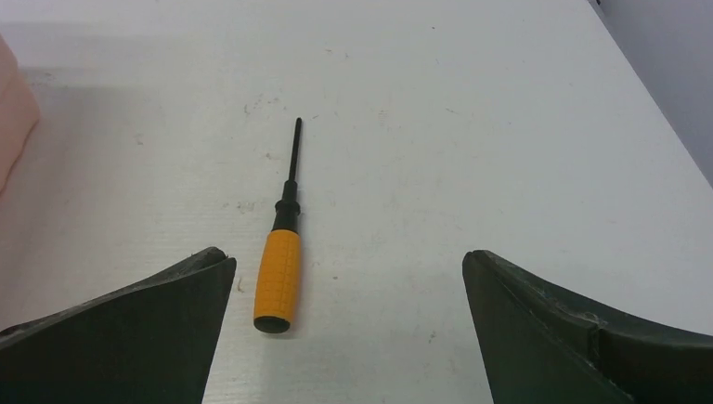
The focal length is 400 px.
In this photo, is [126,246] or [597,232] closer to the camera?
[126,246]

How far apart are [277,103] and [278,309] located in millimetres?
175

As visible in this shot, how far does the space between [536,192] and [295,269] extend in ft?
0.57

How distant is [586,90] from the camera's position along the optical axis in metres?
0.34

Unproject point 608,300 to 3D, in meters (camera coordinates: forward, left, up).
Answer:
(0.233, -0.148, -0.058)

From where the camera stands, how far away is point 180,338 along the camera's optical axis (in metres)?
0.11

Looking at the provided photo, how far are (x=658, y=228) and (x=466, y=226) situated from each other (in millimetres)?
131

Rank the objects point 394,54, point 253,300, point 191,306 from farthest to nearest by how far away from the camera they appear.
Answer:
point 394,54
point 253,300
point 191,306

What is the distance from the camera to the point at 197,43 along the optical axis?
354mm

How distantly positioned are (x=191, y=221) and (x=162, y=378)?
166mm

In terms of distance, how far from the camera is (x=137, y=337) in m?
0.09

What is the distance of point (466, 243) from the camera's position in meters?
0.25

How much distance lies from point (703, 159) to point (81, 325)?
16.57 inches

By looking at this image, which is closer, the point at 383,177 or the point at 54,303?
the point at 54,303

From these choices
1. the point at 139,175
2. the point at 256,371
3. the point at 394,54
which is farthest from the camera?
the point at 394,54

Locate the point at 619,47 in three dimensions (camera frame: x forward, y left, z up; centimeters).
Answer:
(38.2, -25.0, 14.7)

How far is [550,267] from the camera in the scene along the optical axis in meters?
0.24

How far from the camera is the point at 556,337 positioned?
0.09 metres

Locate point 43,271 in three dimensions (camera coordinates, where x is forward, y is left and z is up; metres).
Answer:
(0.226, 0.179, -0.040)

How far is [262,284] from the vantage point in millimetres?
209

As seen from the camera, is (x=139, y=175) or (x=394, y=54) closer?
(x=139, y=175)

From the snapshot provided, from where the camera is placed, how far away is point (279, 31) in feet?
1.21

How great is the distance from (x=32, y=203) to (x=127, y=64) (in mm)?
143
